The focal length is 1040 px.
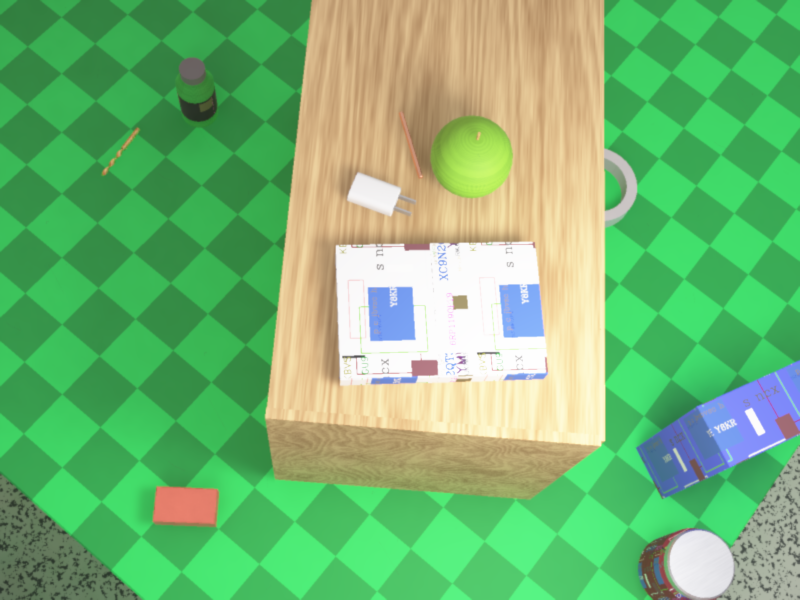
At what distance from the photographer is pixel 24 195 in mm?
1258

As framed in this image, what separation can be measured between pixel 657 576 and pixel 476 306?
1.314 ft

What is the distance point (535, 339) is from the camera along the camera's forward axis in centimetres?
90.9

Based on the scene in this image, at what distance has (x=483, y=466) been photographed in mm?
1022

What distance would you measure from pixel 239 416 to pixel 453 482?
0.26 metres

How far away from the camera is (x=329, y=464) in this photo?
1.06 metres

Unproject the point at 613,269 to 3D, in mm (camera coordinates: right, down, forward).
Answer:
(264, -38, 1292)

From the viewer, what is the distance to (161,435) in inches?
46.29

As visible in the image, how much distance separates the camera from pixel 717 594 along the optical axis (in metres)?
1.07

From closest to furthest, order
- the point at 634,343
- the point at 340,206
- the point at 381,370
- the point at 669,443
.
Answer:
the point at 381,370, the point at 340,206, the point at 669,443, the point at 634,343

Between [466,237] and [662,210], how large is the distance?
46.1 centimetres

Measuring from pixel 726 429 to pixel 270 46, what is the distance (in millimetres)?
747

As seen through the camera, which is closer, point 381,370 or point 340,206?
point 381,370

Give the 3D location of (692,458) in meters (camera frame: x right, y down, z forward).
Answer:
(0.303, 0.164, 1.081)

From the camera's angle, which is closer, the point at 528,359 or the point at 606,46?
the point at 528,359

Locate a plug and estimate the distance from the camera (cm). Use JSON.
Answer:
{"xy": [377, 195], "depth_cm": 94.6}

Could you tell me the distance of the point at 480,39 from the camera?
1.03 meters

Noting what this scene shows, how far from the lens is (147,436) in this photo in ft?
3.85
